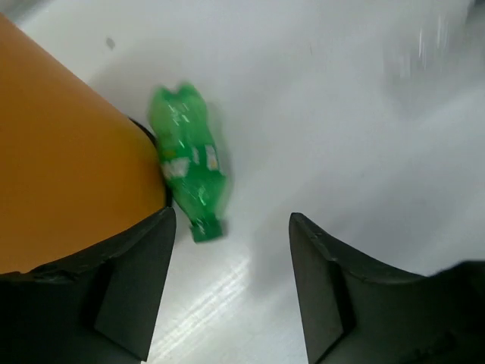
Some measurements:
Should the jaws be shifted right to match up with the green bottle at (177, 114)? No.
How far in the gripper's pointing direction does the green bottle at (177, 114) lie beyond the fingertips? About 15.6 cm along the axis.
